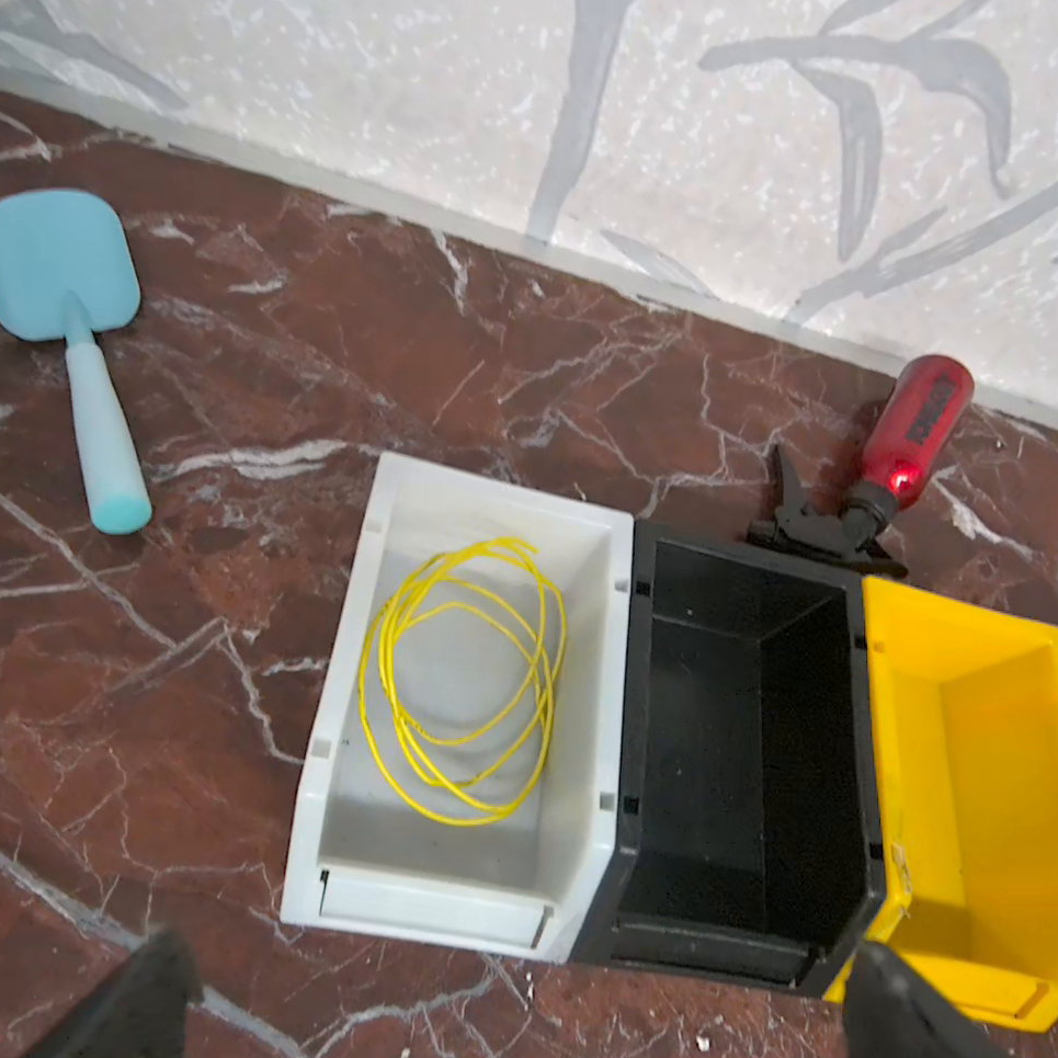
Operator: Could a parallel gripper set to 20 cm close around the white bin at x=388, y=873? (Y/N)
Robot: Y
Operator: From the camera, how far is the white bin at x=388, y=873 in centimetres? Digits only.
Robot: 30
Operator: Tell me the distance between the camera and the blue shovel. In centimetres, please. Digits only.
Robot: 40
Operator: Let me check the distance from the black bin at x=739, y=890 to the blue shovel at x=52, y=247. In centimetres, please. Digits only.
Robot: 48
